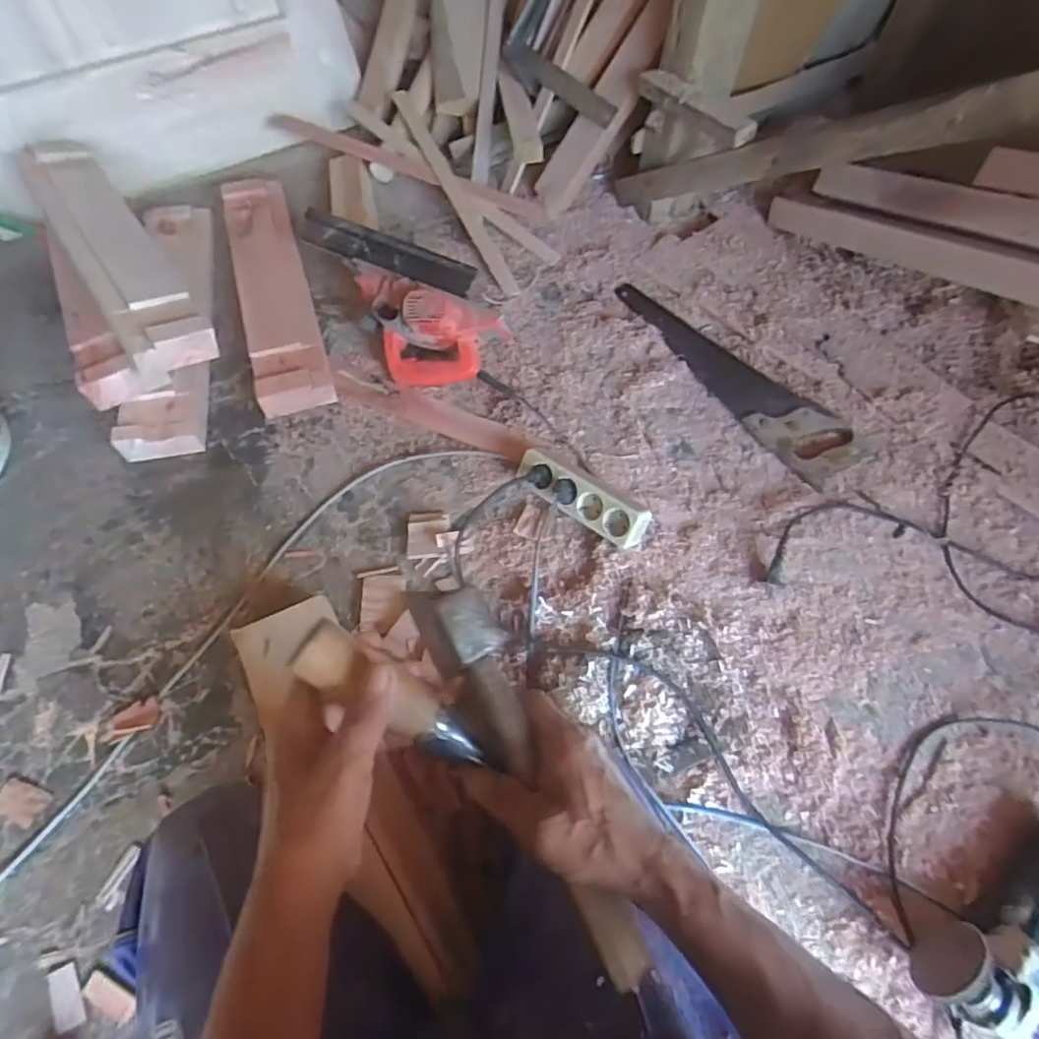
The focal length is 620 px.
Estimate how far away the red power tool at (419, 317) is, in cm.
97.8
